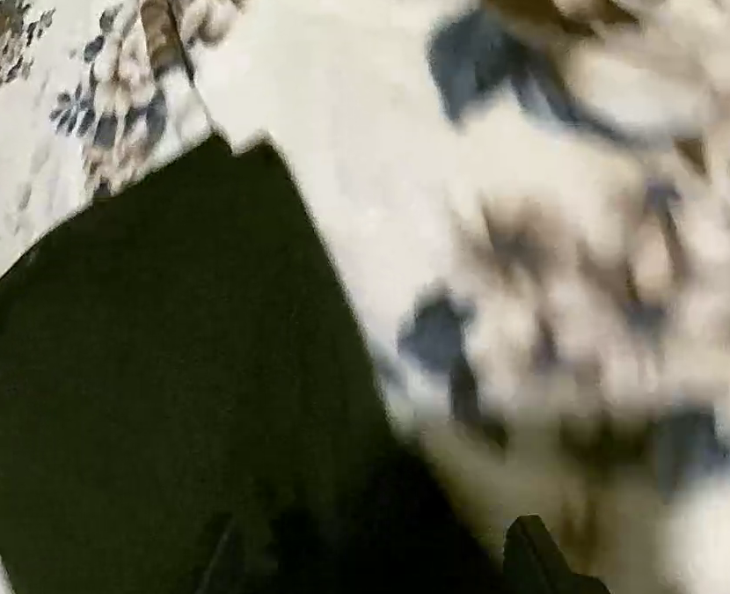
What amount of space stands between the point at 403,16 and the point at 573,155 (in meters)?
0.096

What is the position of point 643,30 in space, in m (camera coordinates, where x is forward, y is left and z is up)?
(0.162, -0.099, 0.102)

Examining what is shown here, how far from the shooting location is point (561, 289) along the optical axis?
0.173m

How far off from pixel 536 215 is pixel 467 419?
0.247ft

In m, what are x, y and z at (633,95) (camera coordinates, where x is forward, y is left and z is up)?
(0.164, -0.092, 0.074)

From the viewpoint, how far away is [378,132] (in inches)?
8.29

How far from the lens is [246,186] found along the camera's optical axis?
237mm

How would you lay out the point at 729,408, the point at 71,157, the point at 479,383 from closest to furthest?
the point at 729,408 → the point at 479,383 → the point at 71,157

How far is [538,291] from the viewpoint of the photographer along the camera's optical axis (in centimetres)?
17.7

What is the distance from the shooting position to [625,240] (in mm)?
164

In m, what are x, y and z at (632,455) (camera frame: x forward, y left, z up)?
(0.156, -0.088, -0.049)

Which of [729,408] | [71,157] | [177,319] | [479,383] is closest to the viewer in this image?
[729,408]

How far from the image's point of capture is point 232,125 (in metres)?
0.249

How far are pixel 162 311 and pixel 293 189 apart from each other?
7.8 centimetres

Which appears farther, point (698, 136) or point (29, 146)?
point (29, 146)

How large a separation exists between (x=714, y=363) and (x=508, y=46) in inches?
5.29

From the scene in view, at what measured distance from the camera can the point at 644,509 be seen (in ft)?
0.497

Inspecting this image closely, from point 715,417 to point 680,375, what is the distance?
0.060ft

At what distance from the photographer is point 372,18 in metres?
0.217

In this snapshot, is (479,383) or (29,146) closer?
(479,383)

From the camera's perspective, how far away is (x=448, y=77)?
0.649 ft

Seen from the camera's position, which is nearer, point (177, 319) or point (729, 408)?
point (729, 408)

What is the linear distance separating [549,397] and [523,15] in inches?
5.69
